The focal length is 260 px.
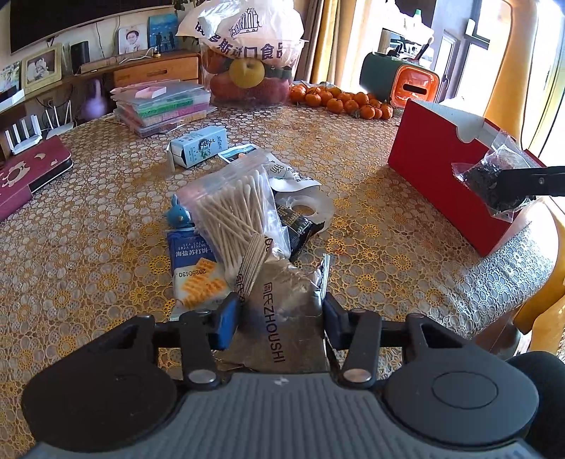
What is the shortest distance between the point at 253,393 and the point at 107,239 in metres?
0.225

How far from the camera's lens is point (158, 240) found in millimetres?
219

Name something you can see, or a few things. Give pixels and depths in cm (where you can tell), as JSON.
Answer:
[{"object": "bagged fruit bowl", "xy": [247, 71], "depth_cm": 41.9}, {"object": "pale carton", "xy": [199, 146], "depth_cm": 29.8}, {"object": "maroon notebook", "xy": [28, 173]}, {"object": "blue cracker packet", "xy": [194, 261], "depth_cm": 18.7}, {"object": "silver foil packet", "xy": [290, 328], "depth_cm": 12.4}, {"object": "tape roll", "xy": [305, 207]}]

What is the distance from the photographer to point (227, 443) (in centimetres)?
3.9

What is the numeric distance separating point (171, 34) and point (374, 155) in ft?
5.602

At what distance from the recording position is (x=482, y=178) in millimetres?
154

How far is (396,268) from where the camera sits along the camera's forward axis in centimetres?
22.3

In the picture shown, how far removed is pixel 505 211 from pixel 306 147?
287 millimetres

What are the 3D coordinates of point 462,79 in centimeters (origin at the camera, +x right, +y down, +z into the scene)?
(194.8, -166.4, 194.6)

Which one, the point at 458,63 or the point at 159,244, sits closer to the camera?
the point at 159,244

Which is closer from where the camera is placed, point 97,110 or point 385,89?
point 385,89

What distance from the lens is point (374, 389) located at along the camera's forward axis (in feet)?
0.180

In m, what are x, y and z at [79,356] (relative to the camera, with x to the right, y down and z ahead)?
(-0.059, 0.036, 0.055)

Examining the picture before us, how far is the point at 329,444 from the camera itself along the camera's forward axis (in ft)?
0.126

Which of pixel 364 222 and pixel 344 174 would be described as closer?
pixel 364 222

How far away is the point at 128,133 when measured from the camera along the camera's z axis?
0.375m

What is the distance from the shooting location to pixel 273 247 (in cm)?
15.9

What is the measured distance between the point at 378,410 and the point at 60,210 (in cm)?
34.5
